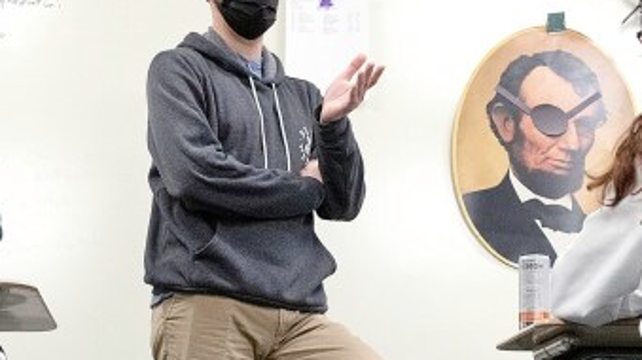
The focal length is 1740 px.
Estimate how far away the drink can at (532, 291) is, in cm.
369.5
